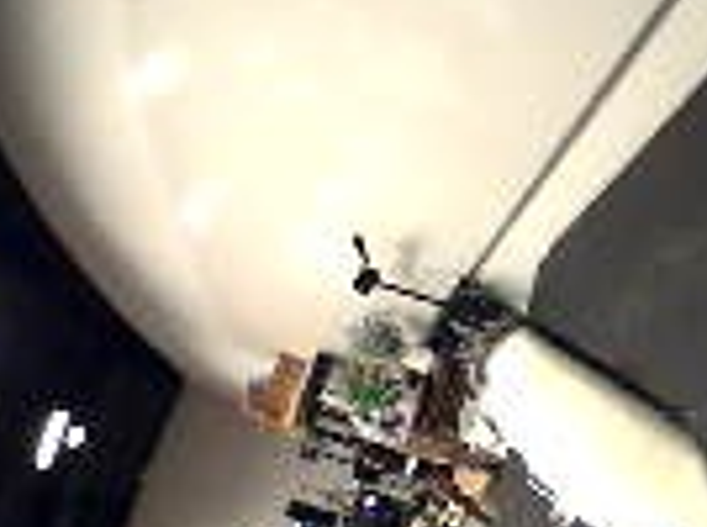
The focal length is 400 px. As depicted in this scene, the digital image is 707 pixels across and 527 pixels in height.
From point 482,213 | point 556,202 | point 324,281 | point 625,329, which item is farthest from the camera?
point 324,281

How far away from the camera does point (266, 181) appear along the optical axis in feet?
4.784

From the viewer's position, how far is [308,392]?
2567 mm

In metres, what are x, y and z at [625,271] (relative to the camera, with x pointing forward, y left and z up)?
(0.630, -0.486, -0.017)

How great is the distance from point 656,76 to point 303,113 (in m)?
0.895

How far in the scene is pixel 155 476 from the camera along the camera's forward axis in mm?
5380

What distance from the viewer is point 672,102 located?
0.619 m

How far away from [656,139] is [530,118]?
0.947ft

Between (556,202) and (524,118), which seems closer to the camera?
(524,118)

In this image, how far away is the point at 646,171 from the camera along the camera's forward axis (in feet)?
2.214

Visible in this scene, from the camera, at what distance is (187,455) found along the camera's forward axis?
555.1 cm

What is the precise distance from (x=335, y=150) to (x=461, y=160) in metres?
0.379

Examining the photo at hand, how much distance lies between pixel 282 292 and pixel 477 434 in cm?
122.9

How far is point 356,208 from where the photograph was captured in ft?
4.463

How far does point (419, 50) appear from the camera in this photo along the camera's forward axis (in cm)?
82.7

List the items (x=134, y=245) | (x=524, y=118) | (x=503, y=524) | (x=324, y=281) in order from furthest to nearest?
(x=134, y=245)
(x=324, y=281)
(x=524, y=118)
(x=503, y=524)

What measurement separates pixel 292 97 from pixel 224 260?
123.7 cm

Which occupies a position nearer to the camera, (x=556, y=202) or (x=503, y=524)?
(x=503, y=524)

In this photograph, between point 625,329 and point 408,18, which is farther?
point 408,18

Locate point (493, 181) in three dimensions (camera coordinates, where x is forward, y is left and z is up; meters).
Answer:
(1.021, -0.360, 0.219)

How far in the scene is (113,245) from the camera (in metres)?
2.830

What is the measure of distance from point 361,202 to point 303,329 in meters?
1.291

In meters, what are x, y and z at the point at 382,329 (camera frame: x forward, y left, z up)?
(1.728, -0.115, -0.278)
